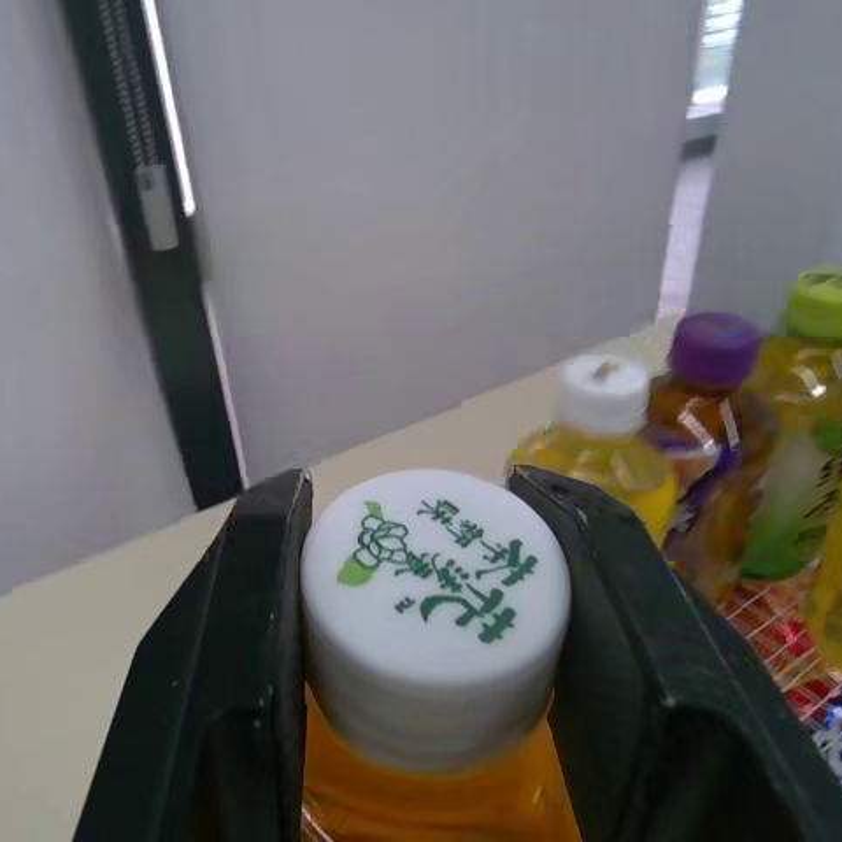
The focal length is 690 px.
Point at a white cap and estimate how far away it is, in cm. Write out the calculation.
Pixel: (437, 586)
Opposite edges: (435, 470), (435, 770)
Apparent span = 770 - 470 = 300 px
True span: about 3.4 cm
Depth = focal length * true span / apparent span = 690 * 3.4 / 300 = 7.8 cm
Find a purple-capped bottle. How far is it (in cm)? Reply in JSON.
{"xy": [718, 434], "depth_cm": 27.1}
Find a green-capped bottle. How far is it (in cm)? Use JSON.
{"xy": [818, 376], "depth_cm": 29.7}
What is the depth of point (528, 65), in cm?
76.2
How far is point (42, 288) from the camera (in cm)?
63.2
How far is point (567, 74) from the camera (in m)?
0.79
